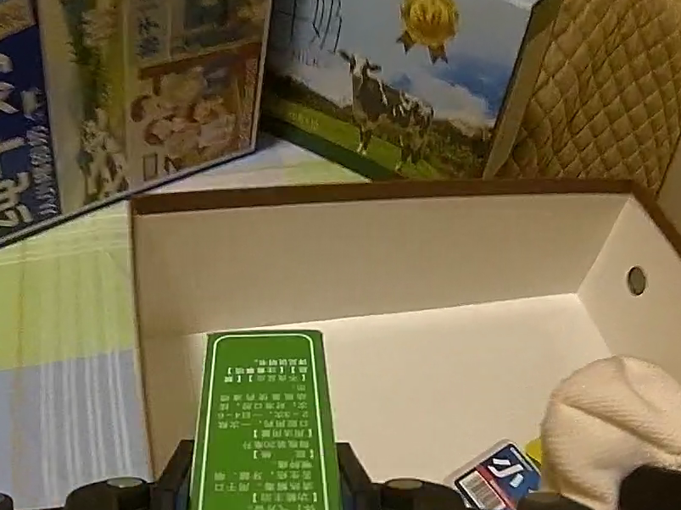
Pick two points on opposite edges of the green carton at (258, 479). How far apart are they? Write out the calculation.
Actual size ≈ 2.9 cm
Endpoints: (190, 479), (343, 479)
Size in the image = 343 − 190 = 153 px
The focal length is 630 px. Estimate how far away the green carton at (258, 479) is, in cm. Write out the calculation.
Distance from the camera = focal length × actual size / size in the image = 630 × 2.9 / 153 = 11.9 cm
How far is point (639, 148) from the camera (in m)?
0.714
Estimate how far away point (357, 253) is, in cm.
38.3
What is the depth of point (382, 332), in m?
0.425
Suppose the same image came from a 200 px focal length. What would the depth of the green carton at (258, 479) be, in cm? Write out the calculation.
Distance from the camera = focal length × actual size / size in the image = 200 × 2.9 / 153 = 3.8 cm
